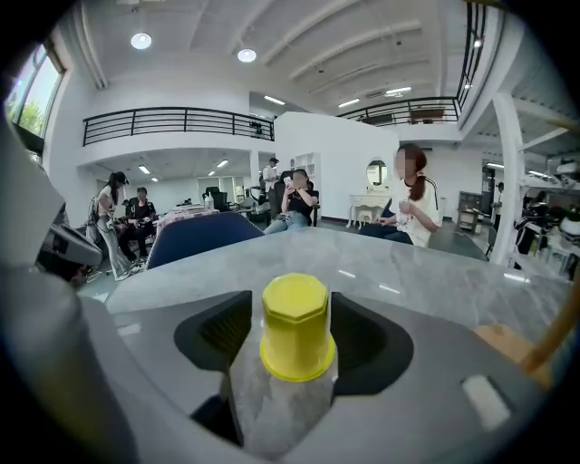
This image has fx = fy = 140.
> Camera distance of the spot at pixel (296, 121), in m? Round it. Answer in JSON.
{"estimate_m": 3.72}
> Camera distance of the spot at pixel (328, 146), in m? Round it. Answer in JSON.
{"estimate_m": 3.22}
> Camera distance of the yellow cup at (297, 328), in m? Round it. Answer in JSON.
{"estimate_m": 0.08}
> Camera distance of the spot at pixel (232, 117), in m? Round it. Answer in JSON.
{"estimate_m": 3.73}
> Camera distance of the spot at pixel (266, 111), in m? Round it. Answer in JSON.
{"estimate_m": 5.51}
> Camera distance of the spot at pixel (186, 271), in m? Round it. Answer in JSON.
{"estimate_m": 0.25}
